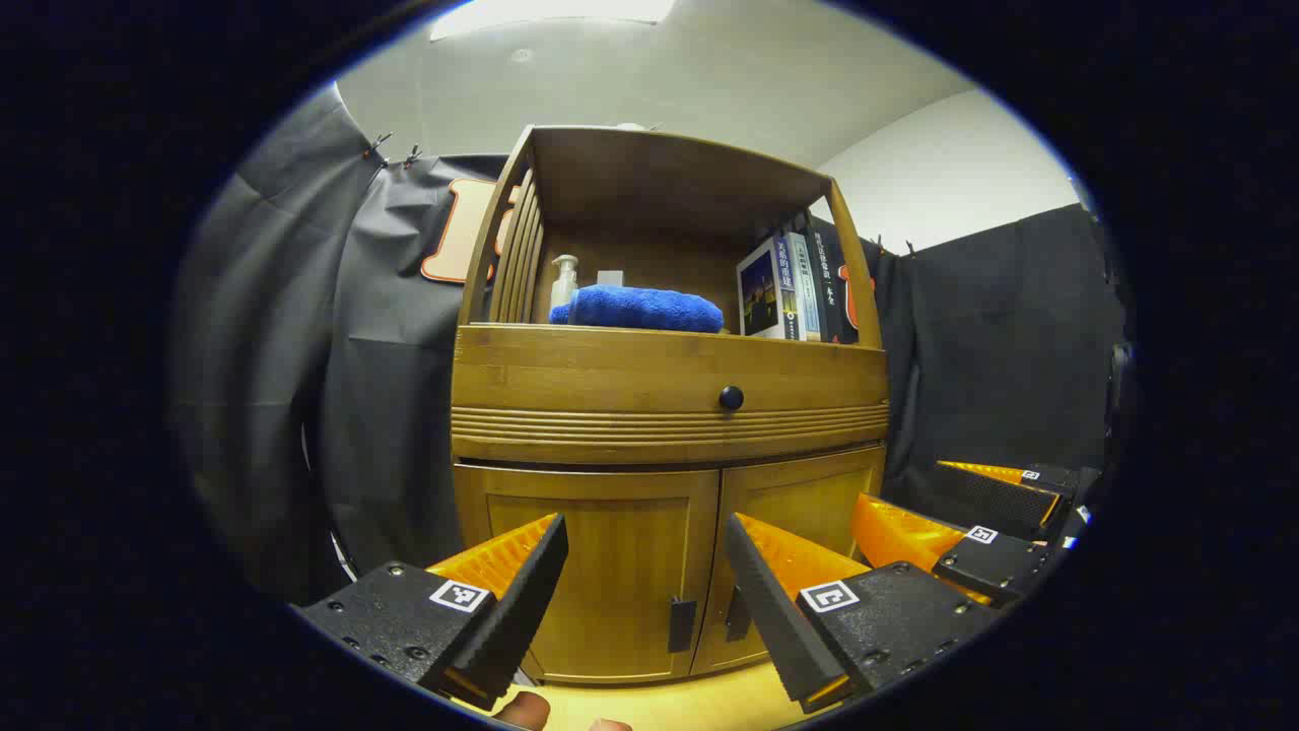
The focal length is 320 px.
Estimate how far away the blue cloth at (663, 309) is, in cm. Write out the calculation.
Physical size ≈ 17.8 cm
Edges: (568, 303), (721, 313)
Apparent size = √((721 − 568)² + (313 − 303)²) = 153 px
Distance = focal length × physical size / apparent size = 320 × 17.8 / 153 = 37.2 cm
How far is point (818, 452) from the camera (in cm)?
34.0
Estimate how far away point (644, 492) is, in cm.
29.8
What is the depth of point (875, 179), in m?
1.07
